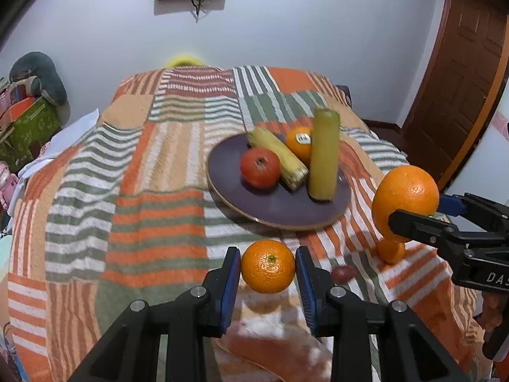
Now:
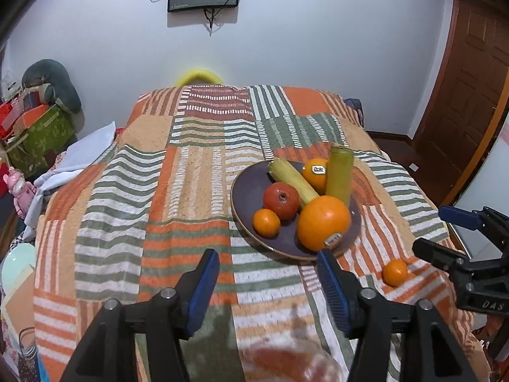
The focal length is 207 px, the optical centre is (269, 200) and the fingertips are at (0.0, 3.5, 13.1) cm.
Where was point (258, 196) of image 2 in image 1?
[235, 163]
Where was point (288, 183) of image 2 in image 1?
[268, 149]
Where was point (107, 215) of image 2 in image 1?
[79, 191]
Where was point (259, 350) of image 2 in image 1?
[234, 337]
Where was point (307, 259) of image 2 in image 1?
[292, 229]
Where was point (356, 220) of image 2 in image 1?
[345, 191]
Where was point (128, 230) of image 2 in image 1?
[98, 204]
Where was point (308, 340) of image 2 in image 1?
[294, 326]
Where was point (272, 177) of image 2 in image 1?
[252, 147]
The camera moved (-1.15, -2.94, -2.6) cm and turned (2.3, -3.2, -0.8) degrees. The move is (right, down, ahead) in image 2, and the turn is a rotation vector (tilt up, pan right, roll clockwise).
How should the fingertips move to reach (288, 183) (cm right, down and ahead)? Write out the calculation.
Match in image 1: (268, 149)
Lens distortion: small
With the camera's turn undone = (268, 149) rotated by (-2.3, 3.2, 0.8) degrees = (280, 158)
Parallax in y = 158 − 183 = -25 px
Pixels from centre = 158 − 200 = -42 px
Depth = (focal length × move down − pixels from centre × move ahead) / parallax = (207 × (-2.94) − (-42) × (-2.6)) / (-25) = (-608.58 − 109.2) / (-25) = -717.78 / (-25) = 28.7 cm
Right of the camera = (x − centre x) × depth / focal length = (288 − 269) × 28.7 / 207 = 2.6 cm
Down from the camera = (y − centre y) × depth / focal length = (183 − 200) × 28.7 / 207 = -2.4 cm
From the fingertips = (right, down, depth) − fingertips = (2.6, -2.4, 28.7) − (0.0, 3.5, 13.1) = (2.6, -5.9, 15.6) cm
If I closed now, would that point be between the fingertips? no
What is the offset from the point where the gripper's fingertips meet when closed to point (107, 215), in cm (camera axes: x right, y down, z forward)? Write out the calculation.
Match in image 1: (79, 191)
Lens distortion: too large to triangulate
Depth by eye ≈ 22.5 cm
Right of the camera ≈ -22.8 cm
Down from the camera ≈ 2.2 cm
From the fingertips = (right, down, depth) − fingertips = (-22.8, 2.2, 22.5) − (0.0, 3.5, 13.1) = (-22.8, -1.3, 9.4) cm
If I closed now, would that point be between the fingertips? no
